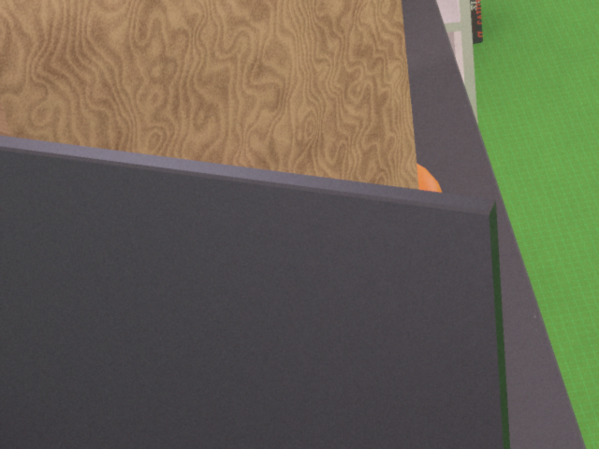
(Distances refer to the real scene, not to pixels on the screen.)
Between the point at 403,144 and the point at 14,87, the distance is 14.2 inches.
Between the point at 562,339 and the point at 166,202, the distance is 73.6 inches.
Between the point at 488,275 and the point at 279,223, the distance is 2.8 inches.
The photo places the point at 403,144 at a depth of 39.7 inches.
Relative to the camera, the point at 14,87 is deeper than the point at 279,223 by 6.8 inches.
